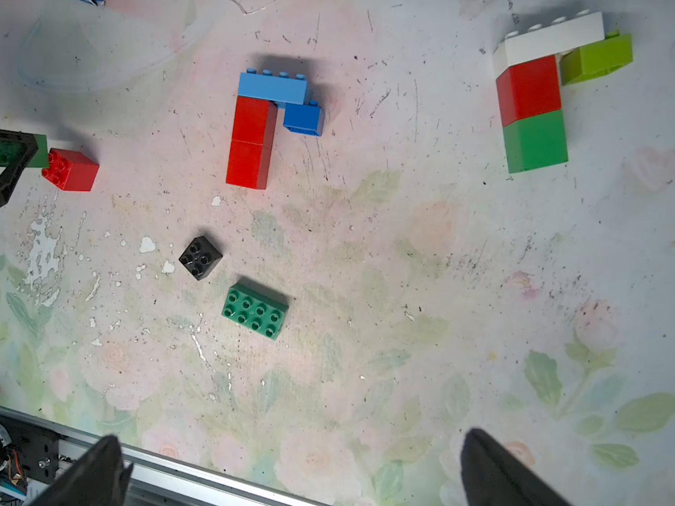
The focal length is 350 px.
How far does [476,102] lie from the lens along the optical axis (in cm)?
33.5

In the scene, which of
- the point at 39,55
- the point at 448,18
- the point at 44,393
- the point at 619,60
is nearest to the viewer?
the point at 619,60

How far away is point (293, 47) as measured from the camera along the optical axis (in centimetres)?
34.1

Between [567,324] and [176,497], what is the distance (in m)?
0.47

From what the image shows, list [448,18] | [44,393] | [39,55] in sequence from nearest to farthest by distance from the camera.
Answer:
[448,18] → [39,55] → [44,393]

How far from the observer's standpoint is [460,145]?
1.118ft

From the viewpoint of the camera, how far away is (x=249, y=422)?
1.313 feet

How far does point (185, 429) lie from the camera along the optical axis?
0.41 metres

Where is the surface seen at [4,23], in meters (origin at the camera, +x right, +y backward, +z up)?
(-0.402, -0.364, 0.260)

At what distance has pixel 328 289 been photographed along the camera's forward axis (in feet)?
1.22

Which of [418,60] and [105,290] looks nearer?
[418,60]

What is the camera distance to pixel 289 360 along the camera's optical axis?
386 millimetres

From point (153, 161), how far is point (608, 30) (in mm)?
432

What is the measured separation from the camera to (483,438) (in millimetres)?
95

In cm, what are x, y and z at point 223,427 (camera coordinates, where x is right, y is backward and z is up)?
(-13.7, -40.4, -19.3)

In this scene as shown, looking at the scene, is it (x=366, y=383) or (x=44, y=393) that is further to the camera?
(x=44, y=393)

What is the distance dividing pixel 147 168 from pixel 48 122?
0.475 ft

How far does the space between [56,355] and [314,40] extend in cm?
47.8

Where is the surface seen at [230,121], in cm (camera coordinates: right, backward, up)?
(-11.4, -35.5, 12.9)

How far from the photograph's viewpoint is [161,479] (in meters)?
0.42

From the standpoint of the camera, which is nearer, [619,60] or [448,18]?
[619,60]

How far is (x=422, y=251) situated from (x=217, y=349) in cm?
24.5

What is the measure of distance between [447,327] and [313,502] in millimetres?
242
